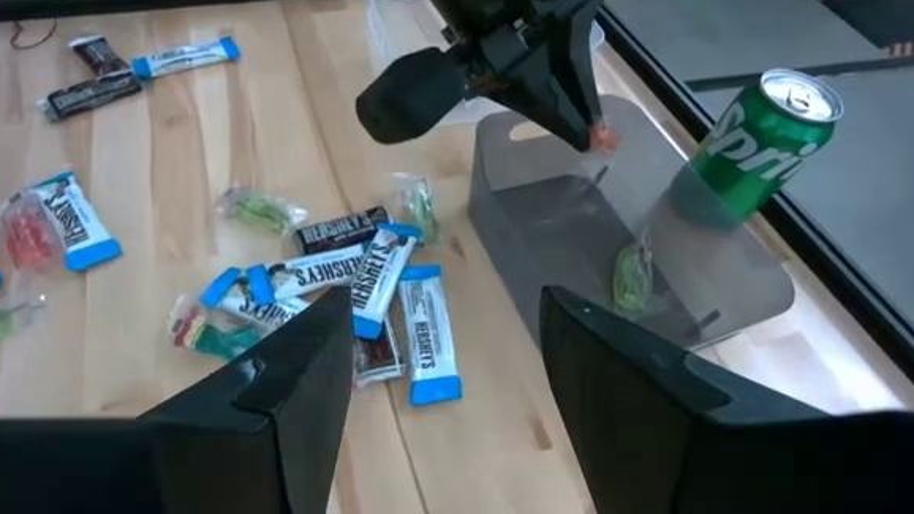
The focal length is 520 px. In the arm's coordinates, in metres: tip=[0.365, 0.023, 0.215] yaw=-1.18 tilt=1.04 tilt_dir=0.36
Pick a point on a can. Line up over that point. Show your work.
Can: pixel (774, 127)
Spot straight below the gripper: (408, 510)
Error right in the picture ≈ 0.239 m
Error up in the picture ≈ 0.215 m
Picture right, in the arm's axes = (cos(yaw), sin(yaw)) = (cos(-1.18), sin(-1.18)) = (0.381, -0.925)
Picture up, in the arm's axes = (-sin(yaw), cos(yaw)) = (0.925, 0.381)
Move = error right × picture right + error up × picture up = 0.239 × (0.381, -0.925) + 0.215 × (0.925, 0.381) = (0.290, -0.139) m
Target = tip + move = (0.365, 0.023) + (0.290, -0.139) = (0.655, -0.116) m
Length of the move = √(0.290² + (-0.139)²) = 0.322 m
Lined up already (within 0.02 m)? 0.322 ≥ 0.02, so no
